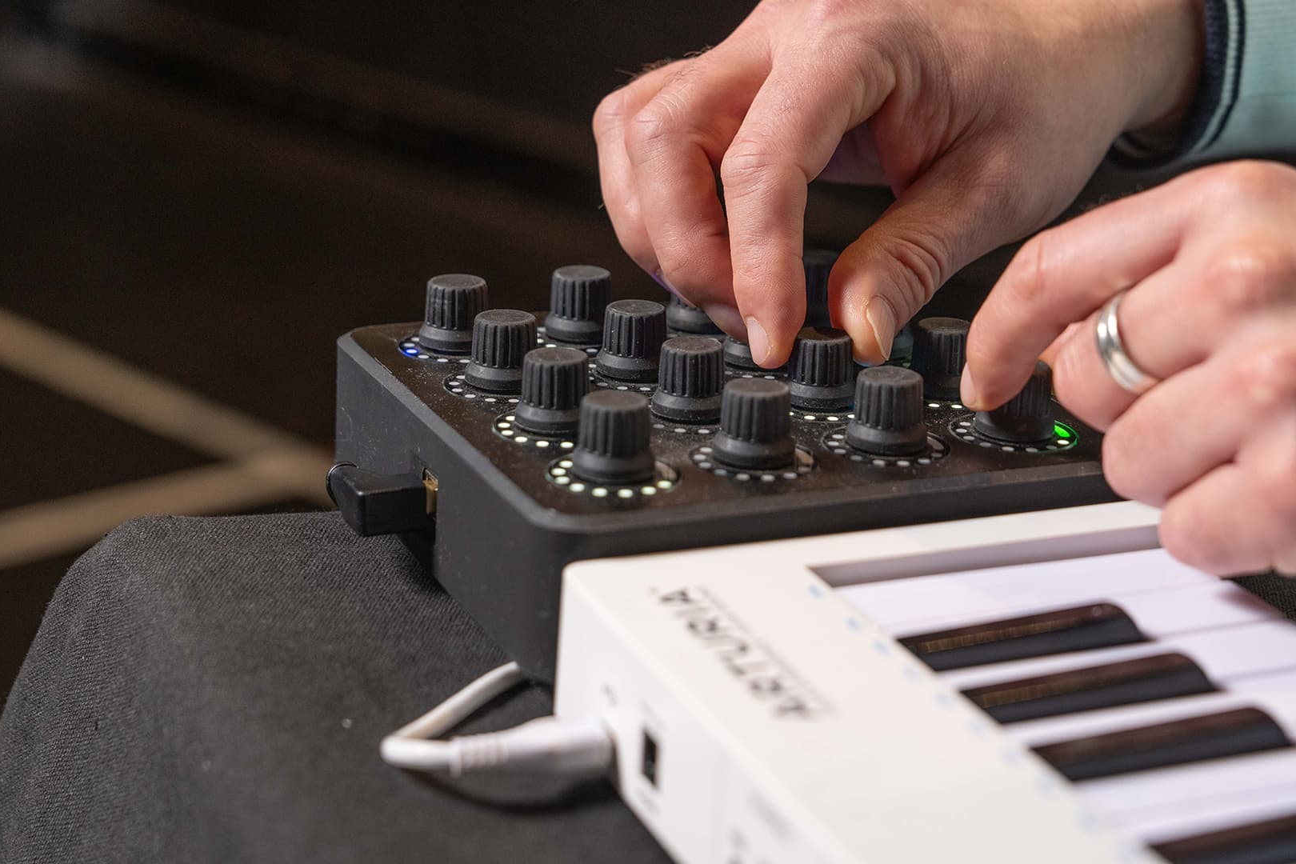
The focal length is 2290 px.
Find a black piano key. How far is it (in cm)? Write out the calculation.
Pixel: (1164, 744)
Opposite edges: (1041, 757), (1278, 728)
Span in pixels = √((1278 − 1041)² + (757 − 728)²) = 239 px
Real span ≈ 4.5 cm
Depth = focal length × real span / span in pixels = 2290 × 4.5 / 239 = 43.1 cm
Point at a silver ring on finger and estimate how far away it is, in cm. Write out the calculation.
Pixel: (1118, 350)
Opposite edges: (1101, 308), (1136, 392)
Span in pixels = √((1136 − 1101)² + (392 − 308)²) = 91 px
Real span ≈ 2.0 cm
Depth = focal length × real span / span in pixels = 2290 × 2.0 / 91 = 50.3 cm
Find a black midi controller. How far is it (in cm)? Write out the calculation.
Pixel: (659, 439)
Opposite edges: (336, 446), (1096, 439)
Span in pixels = √((1096 − 336)² + (446 − 439)²) = 760 px
Real span ≈ 17.6 cm
Depth = focal length × real span / span in pixels = 2290 × 17.6 / 760 = 53.0 cm
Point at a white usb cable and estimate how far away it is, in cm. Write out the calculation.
Pixel: (501, 746)
Opposite edges: (386, 736), (614, 746)
Span in pixels = √((614 − 386)² + (746 − 736)²) = 228 px
Real span ≈ 4.6 cm
Depth = focal length × real span / span in pixels = 2290 × 4.6 / 228 = 46.2 cm
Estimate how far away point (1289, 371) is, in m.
0.46
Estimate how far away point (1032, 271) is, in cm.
50.2
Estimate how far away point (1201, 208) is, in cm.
47.6
